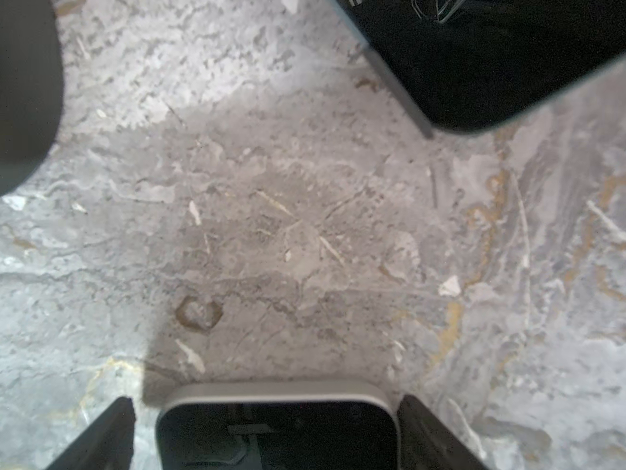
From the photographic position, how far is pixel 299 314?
97 mm

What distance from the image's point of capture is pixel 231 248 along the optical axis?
0.091 meters

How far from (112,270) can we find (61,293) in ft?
0.060

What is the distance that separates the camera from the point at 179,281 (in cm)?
9.1

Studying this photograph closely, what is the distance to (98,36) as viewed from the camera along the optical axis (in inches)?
3.04

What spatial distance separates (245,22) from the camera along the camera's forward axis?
0.081 m

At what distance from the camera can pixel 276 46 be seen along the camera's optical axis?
3.28 inches

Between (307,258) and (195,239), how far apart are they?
0.110ft

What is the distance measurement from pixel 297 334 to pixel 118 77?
8.6cm

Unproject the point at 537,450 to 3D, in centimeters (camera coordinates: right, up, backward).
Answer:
(6.9, -6.3, -11.3)

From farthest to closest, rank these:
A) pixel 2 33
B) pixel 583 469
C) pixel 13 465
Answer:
pixel 583 469 → pixel 13 465 → pixel 2 33

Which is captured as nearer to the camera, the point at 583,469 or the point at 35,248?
the point at 35,248

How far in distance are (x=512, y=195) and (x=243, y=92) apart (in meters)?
0.079

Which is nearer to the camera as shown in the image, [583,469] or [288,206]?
[288,206]

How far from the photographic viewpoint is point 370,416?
92 mm

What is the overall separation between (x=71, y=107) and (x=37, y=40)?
0.018 m

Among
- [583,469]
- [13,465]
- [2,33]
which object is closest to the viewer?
[2,33]

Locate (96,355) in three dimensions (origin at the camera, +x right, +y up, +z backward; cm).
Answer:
(-6.9, -3.6, -9.2)

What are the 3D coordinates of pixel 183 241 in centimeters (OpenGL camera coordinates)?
(-3.9, -0.2, -8.9)

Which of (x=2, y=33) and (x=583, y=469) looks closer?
(x=2, y=33)

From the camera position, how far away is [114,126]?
0.267 ft

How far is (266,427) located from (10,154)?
10.4 cm

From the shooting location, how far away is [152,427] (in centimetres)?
9.8
